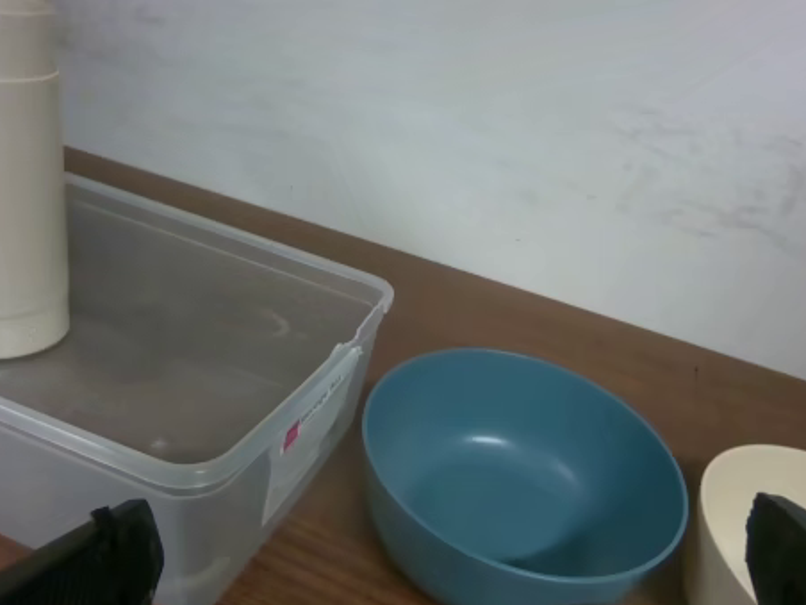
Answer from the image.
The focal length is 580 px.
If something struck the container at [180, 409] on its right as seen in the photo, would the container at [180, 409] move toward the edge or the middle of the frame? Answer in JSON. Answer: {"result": "the edge"}
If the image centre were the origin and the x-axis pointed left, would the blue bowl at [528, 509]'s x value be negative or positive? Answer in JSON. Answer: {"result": "negative"}
